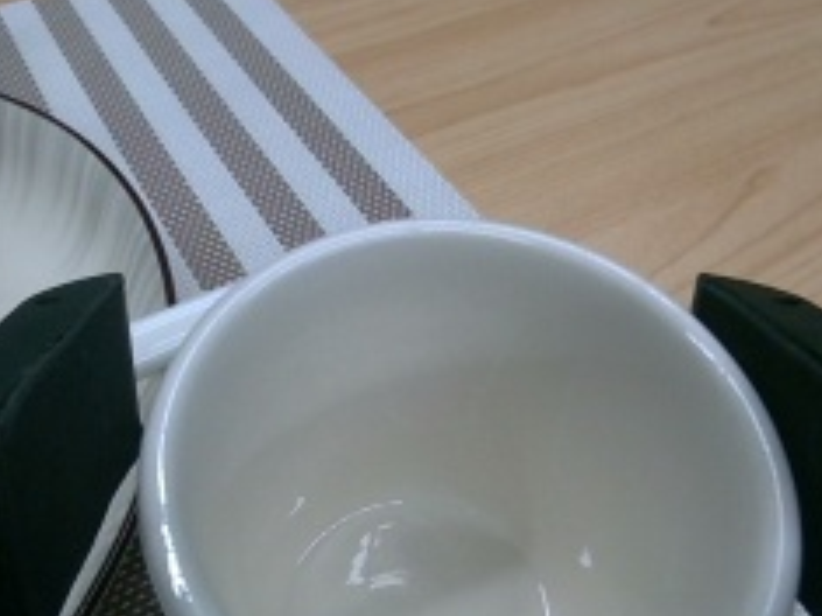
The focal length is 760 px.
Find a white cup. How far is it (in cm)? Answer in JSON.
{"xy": [470, 498], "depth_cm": 11.7}
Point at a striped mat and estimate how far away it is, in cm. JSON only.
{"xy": [257, 141], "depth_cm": 21.2}
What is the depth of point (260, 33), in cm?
24.5
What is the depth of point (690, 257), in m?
0.188
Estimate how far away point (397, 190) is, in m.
0.201
